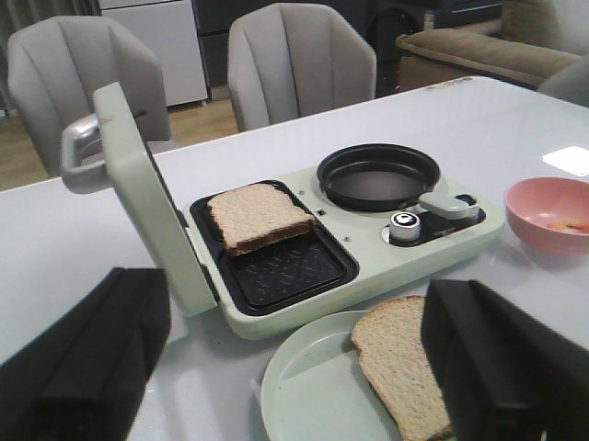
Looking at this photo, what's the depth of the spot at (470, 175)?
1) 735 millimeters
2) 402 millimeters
1
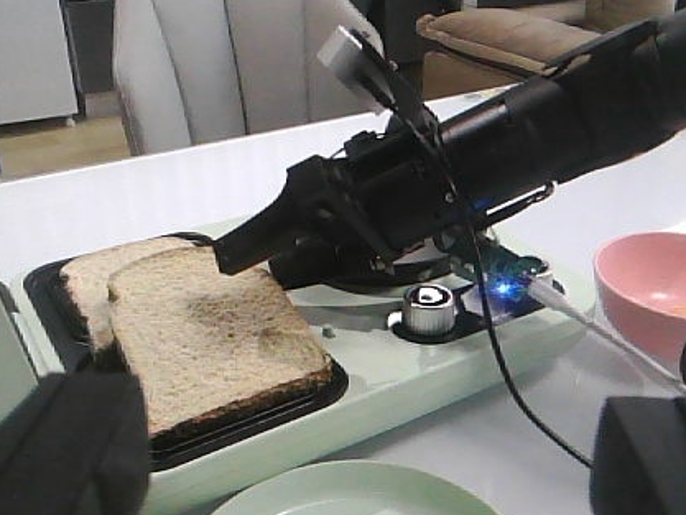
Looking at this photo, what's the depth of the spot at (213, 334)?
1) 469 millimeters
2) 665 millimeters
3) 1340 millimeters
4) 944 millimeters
1
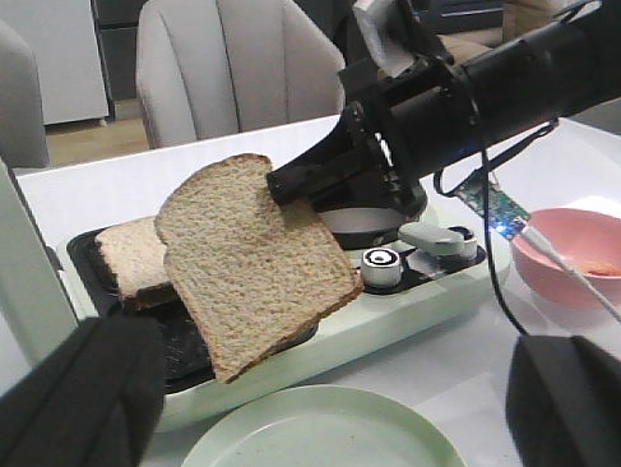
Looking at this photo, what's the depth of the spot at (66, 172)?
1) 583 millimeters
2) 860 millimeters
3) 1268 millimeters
2
